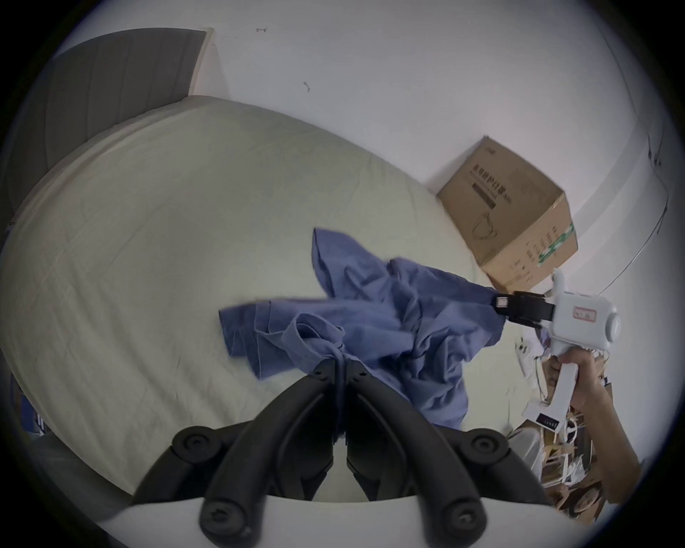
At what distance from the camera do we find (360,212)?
44.3 cm

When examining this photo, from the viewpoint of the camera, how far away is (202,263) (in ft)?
0.673

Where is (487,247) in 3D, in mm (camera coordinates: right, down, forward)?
(605, -114, 708)

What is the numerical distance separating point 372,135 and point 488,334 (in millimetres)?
990

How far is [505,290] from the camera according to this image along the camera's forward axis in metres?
0.786

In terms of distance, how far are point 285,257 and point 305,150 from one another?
1.431ft

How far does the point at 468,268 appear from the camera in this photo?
61.7 cm

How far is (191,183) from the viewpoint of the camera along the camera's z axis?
0.844ft

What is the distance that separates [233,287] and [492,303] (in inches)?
15.44

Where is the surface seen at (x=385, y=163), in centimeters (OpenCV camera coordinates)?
(20.4, -53.7, 87.5)

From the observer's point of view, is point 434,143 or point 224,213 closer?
point 224,213

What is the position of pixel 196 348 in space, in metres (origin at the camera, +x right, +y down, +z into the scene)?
(-0.142, 0.071, 0.154)

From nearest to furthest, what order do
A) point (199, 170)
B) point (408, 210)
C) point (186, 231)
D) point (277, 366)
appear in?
point (277, 366)
point (186, 231)
point (199, 170)
point (408, 210)

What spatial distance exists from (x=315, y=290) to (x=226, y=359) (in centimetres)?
13.9

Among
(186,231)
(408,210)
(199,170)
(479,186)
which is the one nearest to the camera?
(186,231)

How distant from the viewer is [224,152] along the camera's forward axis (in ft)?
1.141

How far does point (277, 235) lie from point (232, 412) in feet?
0.776

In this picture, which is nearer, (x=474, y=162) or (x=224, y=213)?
(x=224, y=213)

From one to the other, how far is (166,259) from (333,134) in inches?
35.51

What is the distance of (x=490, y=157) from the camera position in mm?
745

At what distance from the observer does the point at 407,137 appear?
852mm

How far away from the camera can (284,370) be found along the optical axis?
0.187 meters

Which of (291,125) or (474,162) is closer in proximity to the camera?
(291,125)
